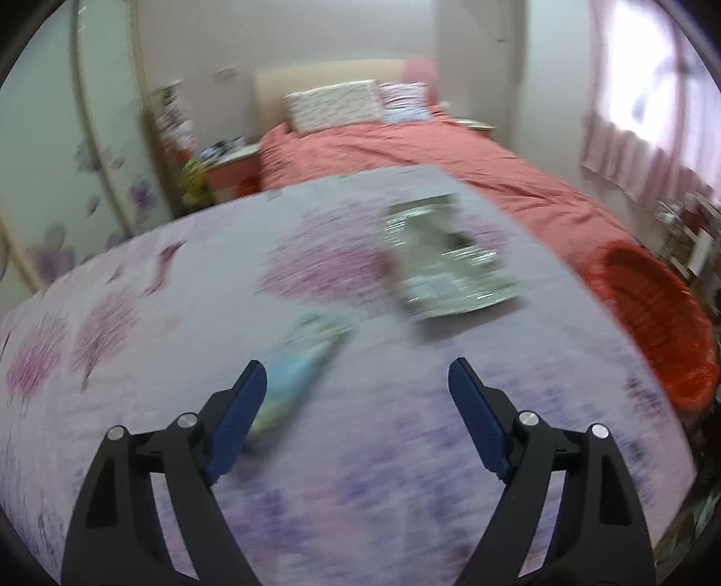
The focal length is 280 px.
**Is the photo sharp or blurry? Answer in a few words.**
Blurry and soft overall

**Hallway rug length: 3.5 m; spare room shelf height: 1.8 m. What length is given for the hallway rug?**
The hallway rug is given as 3.5 m long.

**Next: the small light-blue wrapper at pixel 296,374 or the flowered table at pixel 180,315, which is closer to the camera?**
the small light-blue wrapper

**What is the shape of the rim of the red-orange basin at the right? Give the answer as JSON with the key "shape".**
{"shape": "round"}

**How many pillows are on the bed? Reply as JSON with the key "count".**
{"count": 2}

